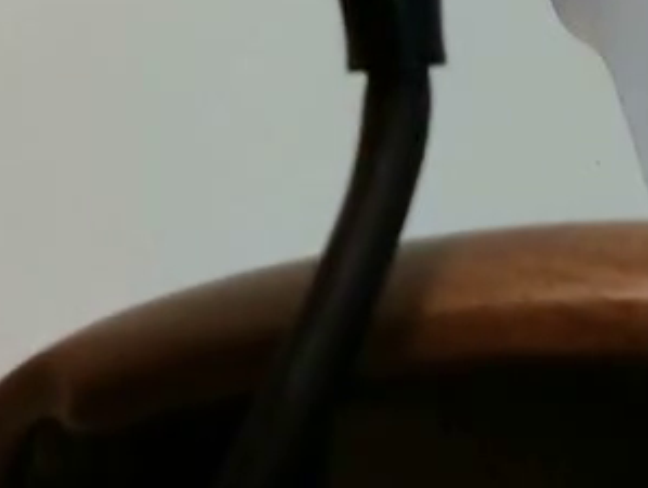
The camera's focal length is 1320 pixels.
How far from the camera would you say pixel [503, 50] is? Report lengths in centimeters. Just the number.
56.9
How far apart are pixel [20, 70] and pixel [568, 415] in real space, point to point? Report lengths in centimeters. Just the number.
27.0
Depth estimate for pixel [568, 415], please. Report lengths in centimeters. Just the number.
14.2
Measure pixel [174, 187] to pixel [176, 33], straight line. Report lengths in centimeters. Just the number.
4.9
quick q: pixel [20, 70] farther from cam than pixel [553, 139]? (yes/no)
no
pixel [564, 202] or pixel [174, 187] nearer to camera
pixel [174, 187]
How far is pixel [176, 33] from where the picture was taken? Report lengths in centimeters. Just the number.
42.2
